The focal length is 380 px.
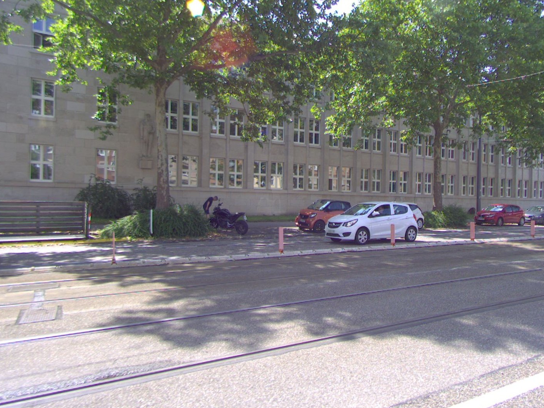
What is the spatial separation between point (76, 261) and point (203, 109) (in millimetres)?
18379

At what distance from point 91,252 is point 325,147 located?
22.6 metres

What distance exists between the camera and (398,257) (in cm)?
973

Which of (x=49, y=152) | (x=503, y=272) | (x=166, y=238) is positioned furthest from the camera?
(x=49, y=152)

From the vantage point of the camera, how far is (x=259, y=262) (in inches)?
351

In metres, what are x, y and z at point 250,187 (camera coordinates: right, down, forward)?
(-1.51, -1.13, 27.55)

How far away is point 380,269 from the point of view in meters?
8.11

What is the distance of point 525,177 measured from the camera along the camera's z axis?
4399cm

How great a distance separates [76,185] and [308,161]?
1632 cm

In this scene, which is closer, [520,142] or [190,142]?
[190,142]

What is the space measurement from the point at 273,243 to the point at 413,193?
1029 inches

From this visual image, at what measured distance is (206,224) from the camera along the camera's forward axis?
1643 cm

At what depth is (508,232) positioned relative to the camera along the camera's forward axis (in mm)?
16893

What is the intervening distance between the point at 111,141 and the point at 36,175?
747cm

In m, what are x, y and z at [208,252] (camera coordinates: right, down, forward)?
(-1.78, 1.30, 10.97)

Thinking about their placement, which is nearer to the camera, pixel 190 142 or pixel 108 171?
pixel 190 142

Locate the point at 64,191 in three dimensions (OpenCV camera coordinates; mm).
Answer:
(-11820, -679, 22444)

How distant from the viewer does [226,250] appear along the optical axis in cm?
1085

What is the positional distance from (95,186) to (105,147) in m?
3.80

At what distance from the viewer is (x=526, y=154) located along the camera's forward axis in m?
37.4

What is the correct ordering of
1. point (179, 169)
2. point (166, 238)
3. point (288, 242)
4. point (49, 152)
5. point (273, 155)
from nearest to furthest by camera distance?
point (288, 242)
point (166, 238)
point (49, 152)
point (179, 169)
point (273, 155)

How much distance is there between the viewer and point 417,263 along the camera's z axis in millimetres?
8862

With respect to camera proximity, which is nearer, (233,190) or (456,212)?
(456,212)
